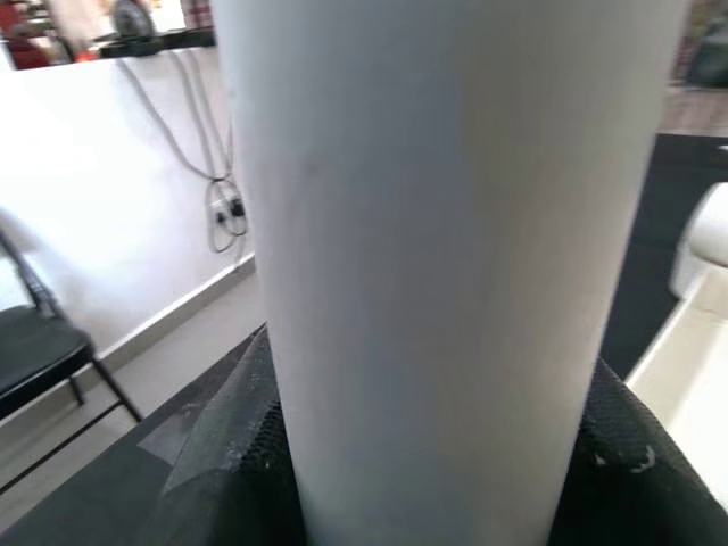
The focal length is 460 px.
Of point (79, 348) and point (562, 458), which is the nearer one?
point (562, 458)

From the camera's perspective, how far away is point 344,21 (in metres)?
0.041

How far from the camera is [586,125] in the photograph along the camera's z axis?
0.044 m

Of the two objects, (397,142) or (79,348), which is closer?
(397,142)

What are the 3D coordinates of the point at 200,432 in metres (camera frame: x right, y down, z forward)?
(-0.022, 0.022, 0.061)

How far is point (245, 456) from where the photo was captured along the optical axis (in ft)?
0.190

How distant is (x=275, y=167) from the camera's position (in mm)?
50

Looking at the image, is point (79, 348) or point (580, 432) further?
point (79, 348)

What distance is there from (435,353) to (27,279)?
129.3cm

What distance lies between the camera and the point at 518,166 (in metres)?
0.045

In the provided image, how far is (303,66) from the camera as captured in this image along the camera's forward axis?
0.043 m

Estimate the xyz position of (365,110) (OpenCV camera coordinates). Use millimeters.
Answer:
(0, -15, 44)

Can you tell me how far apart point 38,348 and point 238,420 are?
1.077 meters

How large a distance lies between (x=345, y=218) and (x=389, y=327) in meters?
0.014

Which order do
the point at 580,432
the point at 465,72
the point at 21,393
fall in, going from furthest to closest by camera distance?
the point at 21,393, the point at 580,432, the point at 465,72

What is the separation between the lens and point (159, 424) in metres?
0.277

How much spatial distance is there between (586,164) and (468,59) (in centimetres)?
1.6

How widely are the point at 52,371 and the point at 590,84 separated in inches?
41.98

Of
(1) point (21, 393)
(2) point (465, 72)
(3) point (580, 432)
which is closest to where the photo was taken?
(2) point (465, 72)

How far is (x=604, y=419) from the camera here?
6.3 cm

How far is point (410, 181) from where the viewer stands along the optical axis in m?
0.046

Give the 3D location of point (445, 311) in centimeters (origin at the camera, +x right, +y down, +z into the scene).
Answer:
(0.9, 0.5, 5.1)
